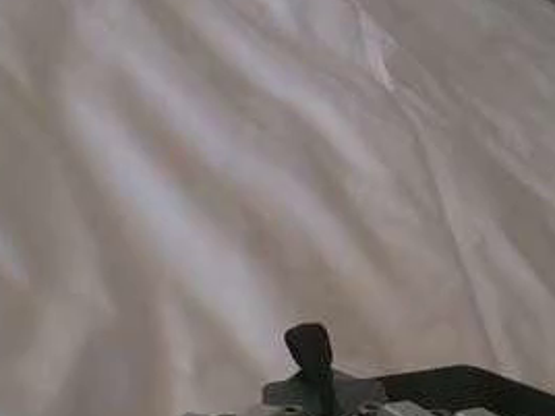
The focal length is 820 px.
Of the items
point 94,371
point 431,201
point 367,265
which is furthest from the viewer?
point 431,201

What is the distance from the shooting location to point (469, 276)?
15.10 inches

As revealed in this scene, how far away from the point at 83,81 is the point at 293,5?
10.92 inches

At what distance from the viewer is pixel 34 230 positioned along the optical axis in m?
0.27

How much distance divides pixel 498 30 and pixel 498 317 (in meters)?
0.61

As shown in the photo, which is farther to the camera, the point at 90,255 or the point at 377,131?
the point at 377,131

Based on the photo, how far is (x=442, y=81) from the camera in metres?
0.63

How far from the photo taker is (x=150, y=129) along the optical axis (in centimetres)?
36.9

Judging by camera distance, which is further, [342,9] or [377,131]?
[342,9]

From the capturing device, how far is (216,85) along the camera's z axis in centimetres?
43.5

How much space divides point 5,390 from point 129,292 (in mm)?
67

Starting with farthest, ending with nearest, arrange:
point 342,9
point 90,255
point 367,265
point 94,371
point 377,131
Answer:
1. point 342,9
2. point 377,131
3. point 367,265
4. point 90,255
5. point 94,371

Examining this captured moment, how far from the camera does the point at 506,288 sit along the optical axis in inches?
15.18

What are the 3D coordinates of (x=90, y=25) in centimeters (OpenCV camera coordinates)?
(-9.8, -9.6, 42.9)

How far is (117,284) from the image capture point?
0.27 m

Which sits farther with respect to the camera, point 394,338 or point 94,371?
point 394,338

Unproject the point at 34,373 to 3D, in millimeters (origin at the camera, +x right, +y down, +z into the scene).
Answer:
(-66, 45, 220)

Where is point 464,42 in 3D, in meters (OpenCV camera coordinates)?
(0.181, -0.160, 0.791)

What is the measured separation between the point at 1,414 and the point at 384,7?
0.58 meters

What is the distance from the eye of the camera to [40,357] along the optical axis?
22.7cm

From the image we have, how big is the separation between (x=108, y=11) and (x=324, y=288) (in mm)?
219

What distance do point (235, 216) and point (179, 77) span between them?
0.11m

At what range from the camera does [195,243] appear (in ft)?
1.03
